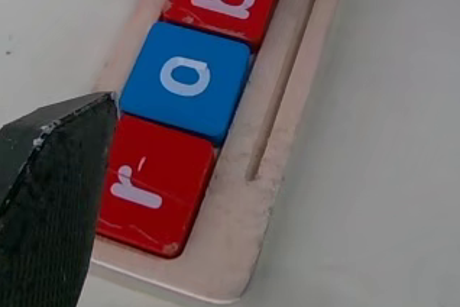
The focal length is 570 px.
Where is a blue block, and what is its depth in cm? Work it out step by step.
Location: (184, 84)
Edges: (136, 61), (240, 97)
Size in the image = sqrt((240 - 136)**2 + (97 - 61)**2) = 110 px
Physical size ~ 3.2 cm
Distance = focal length * physical size / size in the image = 570 * 3.2 / 110 = 16.6 cm
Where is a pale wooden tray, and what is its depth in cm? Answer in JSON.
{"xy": [213, 271], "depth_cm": 14.6}
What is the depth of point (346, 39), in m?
0.188
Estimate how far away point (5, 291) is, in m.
0.063
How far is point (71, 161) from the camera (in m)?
0.080
